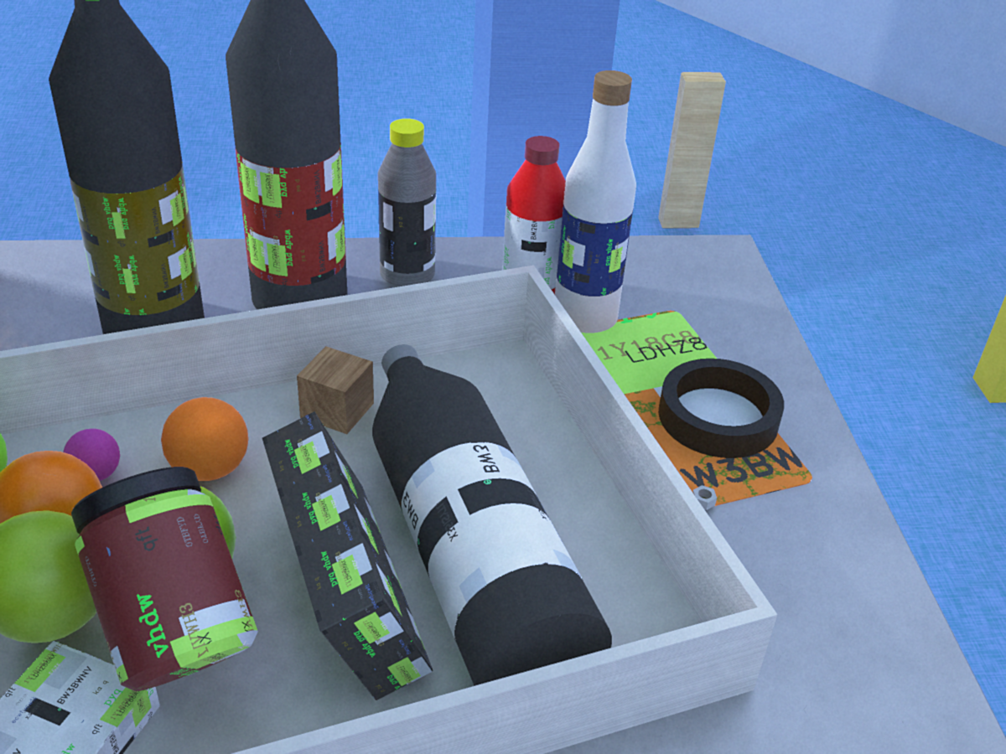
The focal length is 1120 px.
- how far apart the block at (x=336, y=389) and the nut at (x=707, y=494)
- Somewhere around 29.5 cm.
- How distant is the jar at (x=161, y=577) from the bottle at (x=407, y=207)?
- Looks like 48.1 cm.
- Work out how far the jar at (x=161, y=577) is from the camera's viewpoint.
- It's about 61.8 cm away.
